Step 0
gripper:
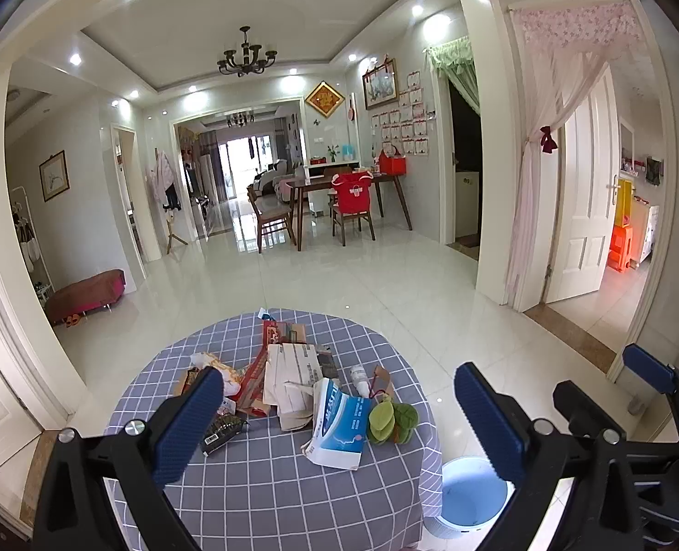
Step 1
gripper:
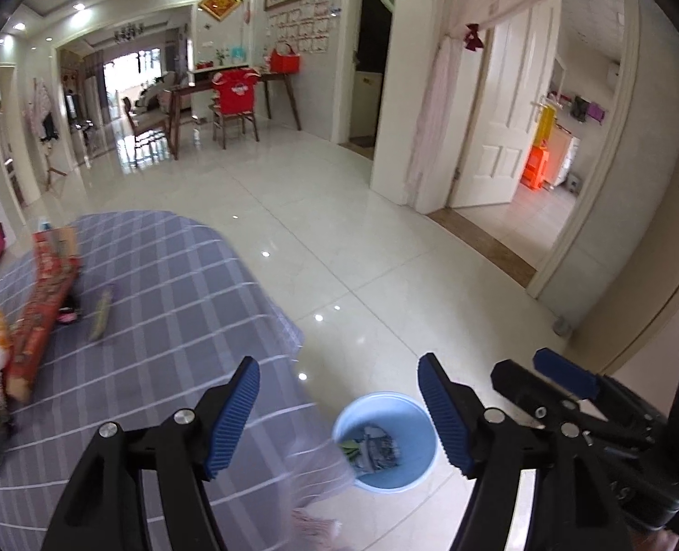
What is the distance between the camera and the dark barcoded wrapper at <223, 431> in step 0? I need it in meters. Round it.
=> 0.3 meters
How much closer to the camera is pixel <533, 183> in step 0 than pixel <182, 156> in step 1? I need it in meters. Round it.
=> 1.0 meters
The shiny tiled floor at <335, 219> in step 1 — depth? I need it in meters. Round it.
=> 1.6 meters
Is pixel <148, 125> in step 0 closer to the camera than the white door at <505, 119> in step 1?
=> nope
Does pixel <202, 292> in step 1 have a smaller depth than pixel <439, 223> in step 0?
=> yep
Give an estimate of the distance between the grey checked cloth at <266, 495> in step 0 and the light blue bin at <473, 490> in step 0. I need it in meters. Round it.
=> 0.8 meters
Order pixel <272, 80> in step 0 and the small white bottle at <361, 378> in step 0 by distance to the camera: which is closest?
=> the small white bottle at <361, 378> in step 0
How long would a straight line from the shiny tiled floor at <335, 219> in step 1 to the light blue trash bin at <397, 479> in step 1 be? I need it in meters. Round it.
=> 1.3 meters
